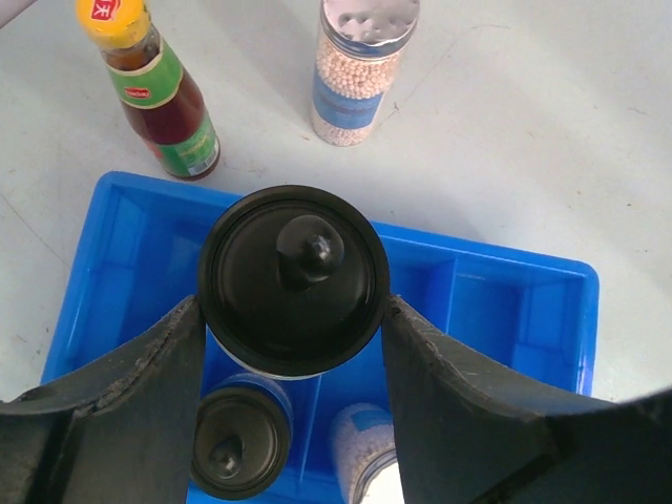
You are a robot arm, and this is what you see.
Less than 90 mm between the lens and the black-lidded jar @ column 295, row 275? No
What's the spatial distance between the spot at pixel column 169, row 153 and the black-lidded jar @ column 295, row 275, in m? 0.247 m
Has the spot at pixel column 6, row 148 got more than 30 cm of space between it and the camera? Yes
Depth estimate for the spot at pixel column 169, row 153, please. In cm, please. 32.0 cm
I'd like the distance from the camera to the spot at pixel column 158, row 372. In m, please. 0.087 m
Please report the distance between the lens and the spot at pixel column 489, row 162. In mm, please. 417 mm
